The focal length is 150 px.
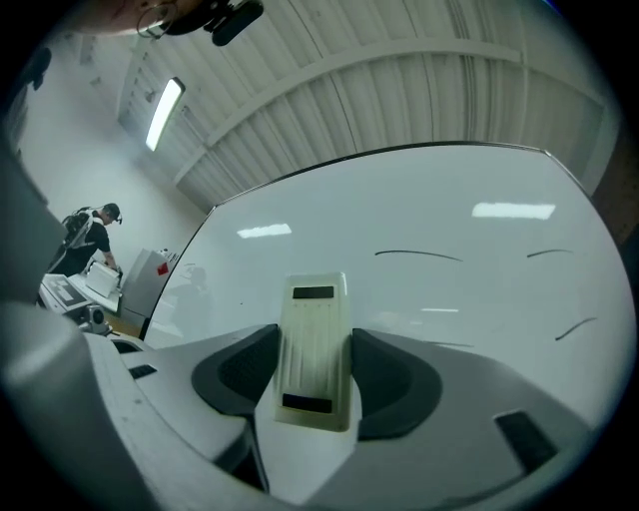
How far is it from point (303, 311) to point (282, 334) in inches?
0.82

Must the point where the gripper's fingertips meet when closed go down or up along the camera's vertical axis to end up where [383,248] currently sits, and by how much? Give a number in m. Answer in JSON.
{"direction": "up", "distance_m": 0.060}

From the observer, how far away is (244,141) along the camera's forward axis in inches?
51.29

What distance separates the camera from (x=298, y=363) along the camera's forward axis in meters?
0.079

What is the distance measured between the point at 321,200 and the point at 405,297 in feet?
0.678

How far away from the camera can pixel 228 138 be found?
1.266 m

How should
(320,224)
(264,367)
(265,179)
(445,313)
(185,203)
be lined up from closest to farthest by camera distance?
(264,367), (445,313), (320,224), (265,179), (185,203)

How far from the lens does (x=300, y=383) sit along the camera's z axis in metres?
0.073

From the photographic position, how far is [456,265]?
4.61 inches

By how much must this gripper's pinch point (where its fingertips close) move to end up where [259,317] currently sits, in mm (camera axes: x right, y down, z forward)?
(-72, 30, 73)

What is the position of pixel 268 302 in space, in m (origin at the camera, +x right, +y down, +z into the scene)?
(-0.068, 0.064, 0.187)

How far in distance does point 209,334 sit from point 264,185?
16.70 inches

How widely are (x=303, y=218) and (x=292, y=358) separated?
0.214 metres

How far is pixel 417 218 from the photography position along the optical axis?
16.3 cm

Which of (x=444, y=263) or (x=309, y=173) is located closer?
(x=444, y=263)

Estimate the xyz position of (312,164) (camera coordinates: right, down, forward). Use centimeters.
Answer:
(-8.1, -93.7, 142.7)

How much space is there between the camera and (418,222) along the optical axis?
0.159 metres

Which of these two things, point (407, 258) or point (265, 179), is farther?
point (265, 179)

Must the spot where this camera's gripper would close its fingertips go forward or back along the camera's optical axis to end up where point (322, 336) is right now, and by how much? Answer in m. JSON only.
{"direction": "back", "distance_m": 0.020}

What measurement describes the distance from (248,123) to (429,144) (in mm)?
1680

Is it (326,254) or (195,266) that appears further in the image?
(195,266)

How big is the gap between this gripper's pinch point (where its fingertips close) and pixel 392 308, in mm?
76

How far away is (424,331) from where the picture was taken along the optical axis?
0.339ft

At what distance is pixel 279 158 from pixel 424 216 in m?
1.716

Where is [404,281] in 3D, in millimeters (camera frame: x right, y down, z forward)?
(82, 27, 133)

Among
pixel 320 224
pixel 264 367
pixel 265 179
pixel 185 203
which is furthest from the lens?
pixel 185 203

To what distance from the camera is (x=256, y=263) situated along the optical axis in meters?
0.240
